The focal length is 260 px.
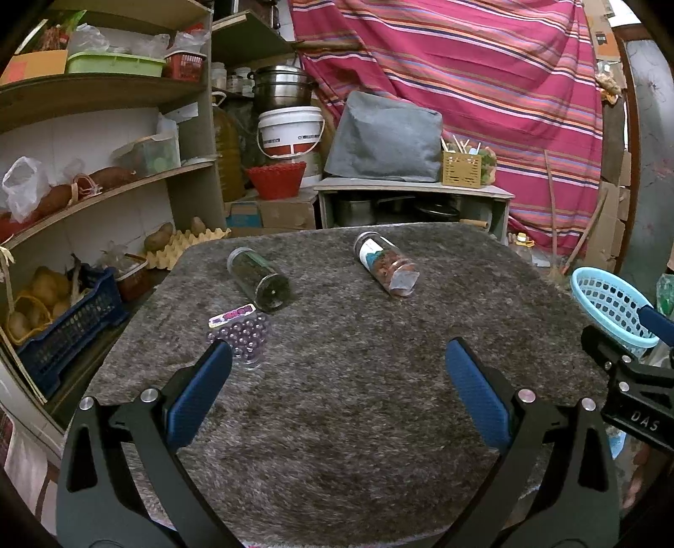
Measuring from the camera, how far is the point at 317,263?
471 millimetres

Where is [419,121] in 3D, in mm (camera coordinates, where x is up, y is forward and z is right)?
(551, 830, 309)

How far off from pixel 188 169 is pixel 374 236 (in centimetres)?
62.5

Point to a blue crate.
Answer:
(62, 324)

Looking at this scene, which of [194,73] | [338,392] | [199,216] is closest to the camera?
[338,392]

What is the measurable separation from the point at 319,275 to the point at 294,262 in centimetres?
7.2

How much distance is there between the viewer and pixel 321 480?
0.14 m

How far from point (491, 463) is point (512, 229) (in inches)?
57.24

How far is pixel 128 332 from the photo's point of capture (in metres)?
0.29

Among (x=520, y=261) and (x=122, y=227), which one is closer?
(x=520, y=261)

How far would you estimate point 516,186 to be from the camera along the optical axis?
113.3 centimetres

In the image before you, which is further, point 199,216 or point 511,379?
point 199,216

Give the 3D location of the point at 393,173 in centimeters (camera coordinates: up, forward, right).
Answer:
(37.1, 95.3, 21.9)

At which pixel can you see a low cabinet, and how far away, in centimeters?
(412, 202), 102.5 centimeters

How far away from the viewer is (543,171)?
41.69 inches

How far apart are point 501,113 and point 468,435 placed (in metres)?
1.43

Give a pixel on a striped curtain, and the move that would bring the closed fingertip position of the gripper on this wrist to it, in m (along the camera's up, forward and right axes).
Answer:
[484,84], offset (0.959, 0.772, 0.739)

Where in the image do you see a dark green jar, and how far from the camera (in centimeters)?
(259,279), 32.9 centimeters

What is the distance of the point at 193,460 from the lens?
148 millimetres

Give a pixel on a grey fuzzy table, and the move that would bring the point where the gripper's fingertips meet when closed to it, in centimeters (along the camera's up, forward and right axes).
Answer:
(358, 380), offset (-7.2, 10.4, 2.1)

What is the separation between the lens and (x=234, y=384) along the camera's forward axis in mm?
231

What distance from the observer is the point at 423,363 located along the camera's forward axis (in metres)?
0.24
